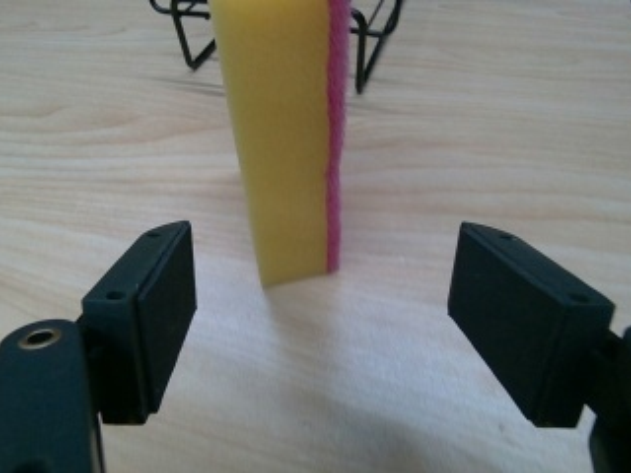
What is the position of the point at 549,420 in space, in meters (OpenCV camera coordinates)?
(0.039, 0.031, 0.074)

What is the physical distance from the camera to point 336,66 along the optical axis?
10.0 cm

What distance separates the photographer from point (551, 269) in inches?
3.07

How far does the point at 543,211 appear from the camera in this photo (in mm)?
184

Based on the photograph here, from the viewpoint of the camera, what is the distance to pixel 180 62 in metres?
0.271

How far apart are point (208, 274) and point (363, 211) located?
0.232ft

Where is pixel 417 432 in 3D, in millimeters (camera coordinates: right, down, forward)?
(30, 59, 131)

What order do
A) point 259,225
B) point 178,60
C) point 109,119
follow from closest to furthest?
point 259,225
point 109,119
point 178,60

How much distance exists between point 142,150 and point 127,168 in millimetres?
14

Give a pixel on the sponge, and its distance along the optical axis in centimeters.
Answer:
(284, 138), 11.2 centimeters

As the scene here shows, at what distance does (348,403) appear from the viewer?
136 millimetres

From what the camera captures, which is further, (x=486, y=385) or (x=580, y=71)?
(x=580, y=71)

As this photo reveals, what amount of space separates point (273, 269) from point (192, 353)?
0.041 m

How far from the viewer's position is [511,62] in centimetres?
25.6

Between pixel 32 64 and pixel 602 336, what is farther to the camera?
pixel 32 64

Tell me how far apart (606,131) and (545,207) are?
0.066m

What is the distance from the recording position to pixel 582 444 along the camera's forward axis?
0.129 metres

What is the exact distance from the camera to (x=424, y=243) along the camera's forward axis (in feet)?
0.574
